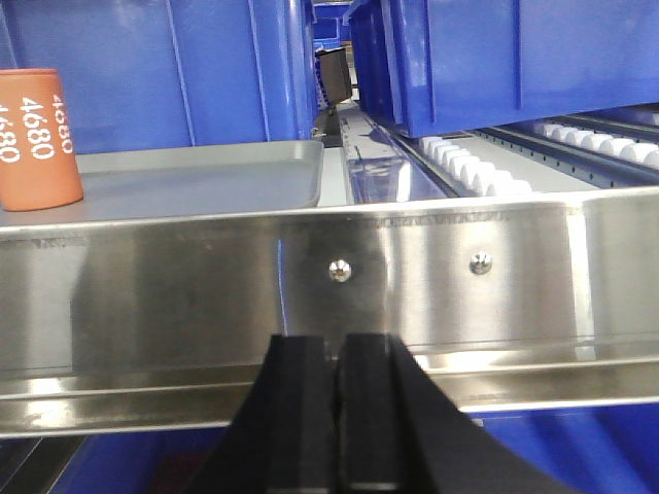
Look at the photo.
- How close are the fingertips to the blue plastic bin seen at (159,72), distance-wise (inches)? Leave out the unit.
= 15.4
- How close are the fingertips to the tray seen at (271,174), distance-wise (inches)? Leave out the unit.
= 11.6
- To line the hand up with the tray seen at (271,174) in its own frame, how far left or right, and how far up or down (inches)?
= left: 1.7, down: 1.3
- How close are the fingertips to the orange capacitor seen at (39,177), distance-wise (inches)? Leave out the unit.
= 10.4
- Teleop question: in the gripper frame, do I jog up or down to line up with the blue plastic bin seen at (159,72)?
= up
